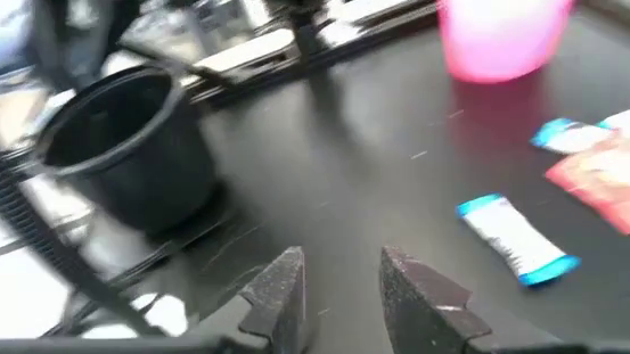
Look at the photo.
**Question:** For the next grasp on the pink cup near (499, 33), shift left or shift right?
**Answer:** Right.

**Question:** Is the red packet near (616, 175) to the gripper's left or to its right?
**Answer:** Right.

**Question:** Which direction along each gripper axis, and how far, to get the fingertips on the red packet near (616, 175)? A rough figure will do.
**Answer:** 25 centimeters to the right / 3 centimeters down / 20 centimeters forward.

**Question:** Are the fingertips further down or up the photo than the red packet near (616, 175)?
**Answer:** Down.

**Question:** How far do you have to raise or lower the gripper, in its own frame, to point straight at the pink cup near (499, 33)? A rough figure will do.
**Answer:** 9 centimeters up.

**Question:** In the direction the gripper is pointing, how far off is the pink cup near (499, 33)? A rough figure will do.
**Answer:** Approx. 35 centimeters.

